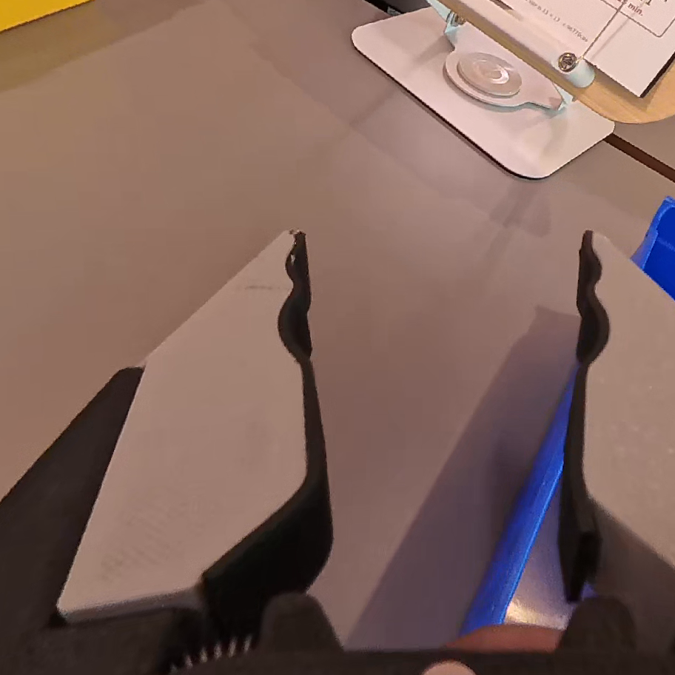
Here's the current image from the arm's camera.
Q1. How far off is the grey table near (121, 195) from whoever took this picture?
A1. 0.386 m

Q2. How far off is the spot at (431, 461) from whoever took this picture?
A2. 0.317 m

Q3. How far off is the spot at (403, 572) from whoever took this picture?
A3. 0.286 m

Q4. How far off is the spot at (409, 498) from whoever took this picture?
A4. 0.305 m

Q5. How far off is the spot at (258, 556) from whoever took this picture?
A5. 0.071 m

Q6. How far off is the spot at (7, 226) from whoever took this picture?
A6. 0.362 m

